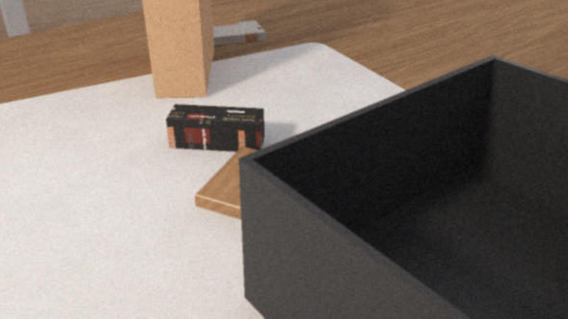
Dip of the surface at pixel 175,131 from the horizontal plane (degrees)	90 deg
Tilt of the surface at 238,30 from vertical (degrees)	88 deg
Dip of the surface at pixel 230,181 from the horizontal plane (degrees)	0 deg
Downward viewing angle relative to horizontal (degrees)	33 deg
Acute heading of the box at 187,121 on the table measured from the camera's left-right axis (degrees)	5 deg
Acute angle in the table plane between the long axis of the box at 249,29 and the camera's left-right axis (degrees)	18 deg
